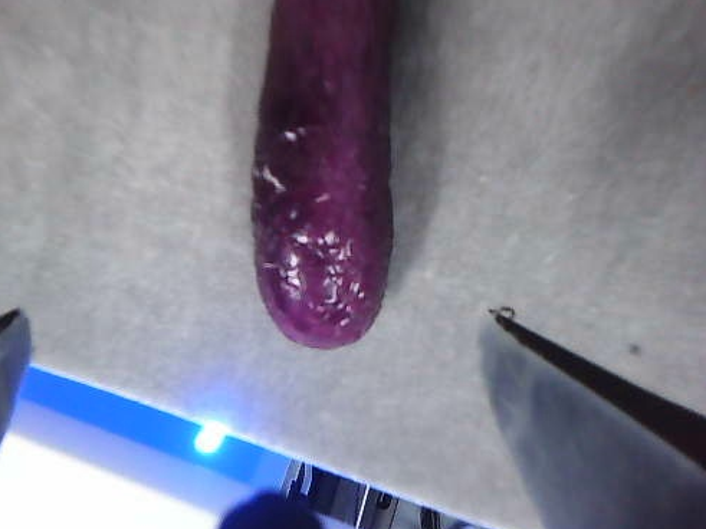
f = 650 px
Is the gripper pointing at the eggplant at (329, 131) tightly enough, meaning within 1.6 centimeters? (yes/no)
No
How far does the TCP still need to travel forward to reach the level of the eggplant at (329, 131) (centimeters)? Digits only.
5.7
